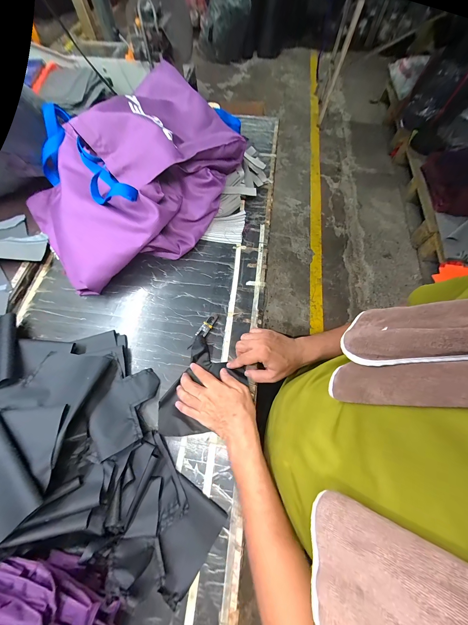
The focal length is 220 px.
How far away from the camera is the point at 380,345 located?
0.23m

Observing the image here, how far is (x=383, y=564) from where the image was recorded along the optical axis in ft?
0.48

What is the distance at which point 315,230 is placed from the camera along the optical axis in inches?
61.79

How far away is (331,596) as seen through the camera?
0.17 metres

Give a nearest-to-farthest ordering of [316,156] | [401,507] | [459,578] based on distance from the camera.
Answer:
1. [459,578]
2. [401,507]
3. [316,156]

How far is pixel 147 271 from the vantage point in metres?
0.59

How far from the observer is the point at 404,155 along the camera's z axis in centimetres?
171.2

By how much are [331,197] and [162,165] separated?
163.7 cm

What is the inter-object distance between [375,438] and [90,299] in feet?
2.06

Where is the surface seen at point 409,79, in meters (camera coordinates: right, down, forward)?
(1.186, -1.574, 1.498)

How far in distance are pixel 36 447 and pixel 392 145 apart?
8.567 ft

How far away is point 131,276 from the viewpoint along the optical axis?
22.75 inches

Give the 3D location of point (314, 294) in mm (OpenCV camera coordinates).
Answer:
(506, -114, 1398)

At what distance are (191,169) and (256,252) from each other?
0.25 m

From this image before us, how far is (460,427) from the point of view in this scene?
0.541 ft

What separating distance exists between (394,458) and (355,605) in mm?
106

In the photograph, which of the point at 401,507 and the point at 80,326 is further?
the point at 80,326

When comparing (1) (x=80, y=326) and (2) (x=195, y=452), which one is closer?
(2) (x=195, y=452)

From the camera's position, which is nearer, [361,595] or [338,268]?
[361,595]

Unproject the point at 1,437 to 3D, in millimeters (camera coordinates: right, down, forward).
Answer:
(-359, 193, 342)

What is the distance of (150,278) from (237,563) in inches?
23.01

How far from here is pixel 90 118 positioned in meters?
0.50

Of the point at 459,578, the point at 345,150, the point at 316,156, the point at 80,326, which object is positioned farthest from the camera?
the point at 345,150
